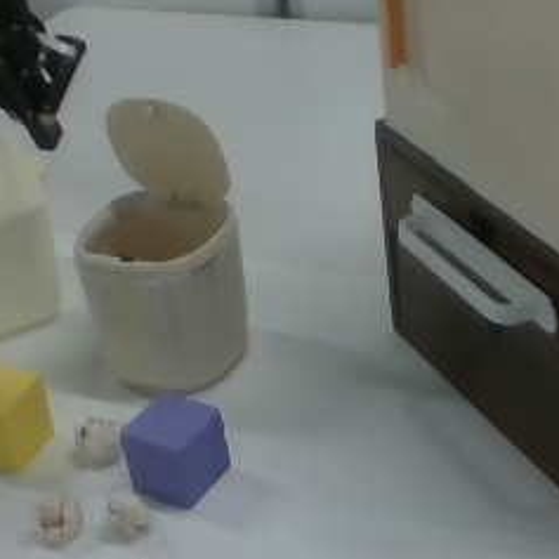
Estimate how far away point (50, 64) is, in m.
0.991
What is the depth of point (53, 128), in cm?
105.3
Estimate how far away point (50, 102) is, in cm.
101.9
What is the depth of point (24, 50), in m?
0.981
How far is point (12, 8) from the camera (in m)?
0.956
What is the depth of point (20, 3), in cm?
96.2
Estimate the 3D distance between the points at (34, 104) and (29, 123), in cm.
2.6
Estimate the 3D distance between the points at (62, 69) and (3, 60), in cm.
4.1
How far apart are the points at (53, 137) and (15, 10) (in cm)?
12.7
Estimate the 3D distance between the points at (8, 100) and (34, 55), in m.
0.058
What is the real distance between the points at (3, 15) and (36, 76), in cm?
7.9
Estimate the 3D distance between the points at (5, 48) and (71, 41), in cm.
4.6
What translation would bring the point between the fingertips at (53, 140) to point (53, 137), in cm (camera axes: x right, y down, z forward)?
0.2, 0.0, -1.5
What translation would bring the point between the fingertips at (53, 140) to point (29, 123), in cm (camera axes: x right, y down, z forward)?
-1.4, -0.8, -2.7
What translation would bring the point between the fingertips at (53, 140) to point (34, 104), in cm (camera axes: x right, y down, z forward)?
-0.7, -1.9, -5.0
